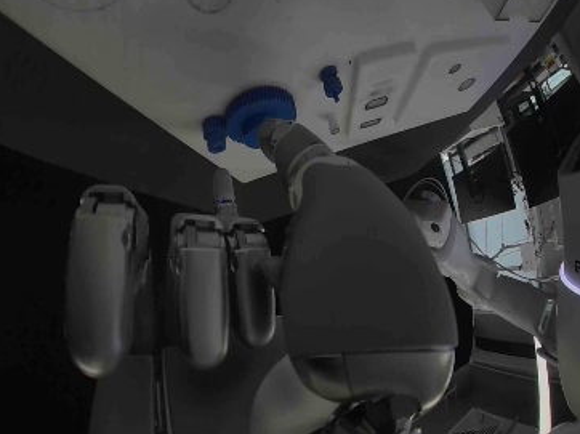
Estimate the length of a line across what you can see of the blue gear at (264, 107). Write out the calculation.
Actual span ≈ 5.4 cm
Endpoints: (229, 136), (286, 91)
Apparent span = √((286 - 229)² + (136 - 91)²) = 73 px
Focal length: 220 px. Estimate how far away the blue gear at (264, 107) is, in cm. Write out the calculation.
Distance = focal length × actual span / apparent span = 220 × 5.4 / 73 = 16.3 cm
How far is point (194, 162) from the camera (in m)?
0.24
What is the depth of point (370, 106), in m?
0.19
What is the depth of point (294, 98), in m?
0.18
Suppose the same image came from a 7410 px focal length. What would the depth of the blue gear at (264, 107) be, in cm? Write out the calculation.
Distance = focal length × actual span / apparent span = 7410 × 5.4 / 73 = 548.1 cm
